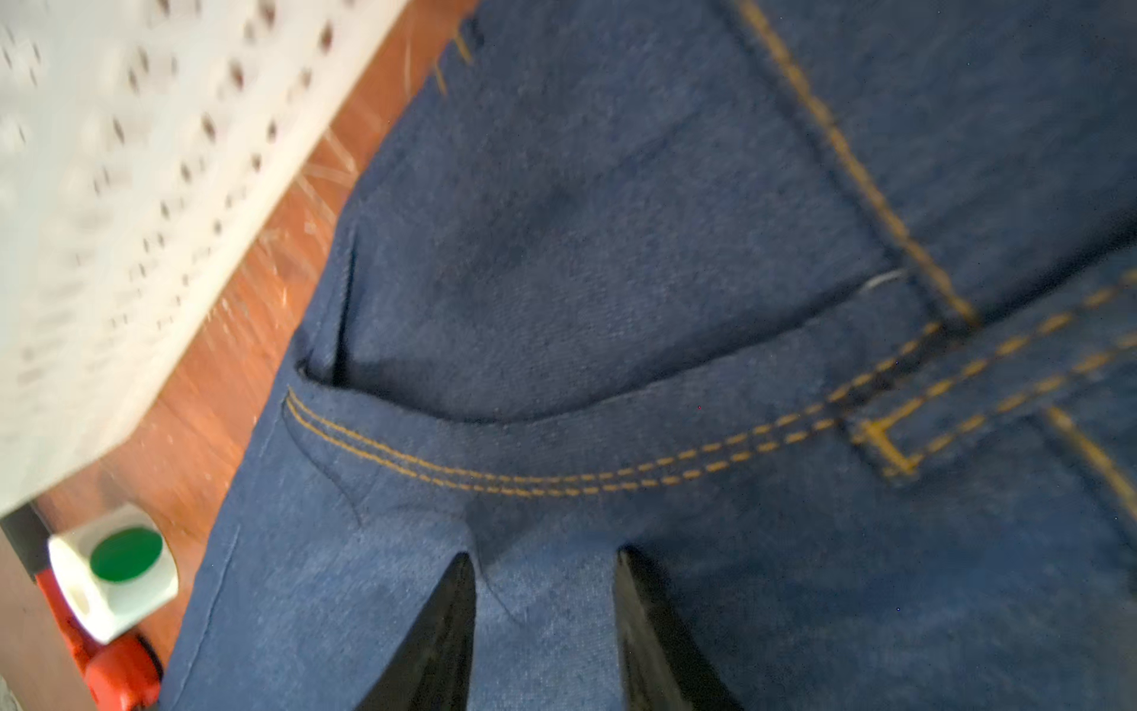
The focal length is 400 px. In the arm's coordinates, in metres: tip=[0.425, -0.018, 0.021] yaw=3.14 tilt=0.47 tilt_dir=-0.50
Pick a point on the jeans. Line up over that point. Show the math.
Jeans: pixel (724, 309)
Spot straight below the gripper: (552, 561)
Error right in the picture ≈ 0.034 m
Error up in the picture ≈ 0.060 m
Picture right, in the arm's axes = (cos(yaw), sin(yaw)) = (cos(3.14), sin(3.14)) = (-1.000, 0.002)
Picture up, in the arm's axes = (-sin(yaw), cos(yaw)) = (-0.002, -1.000)
Move = error right · picture right + error up · picture up = 0.034 · (-1.000, 0.002) + 0.060 · (-0.002, -1.000) = (-0.034, -0.060) m
New position = tip + move = (0.425, -0.018) + (-0.034, -0.060) = (0.391, -0.078) m
Distance to move = √((-0.034)² + (-0.060)²) = 0.069 m
Lined up before the move (within 0.02 m)? 0.069 ≥ 0.02, so no
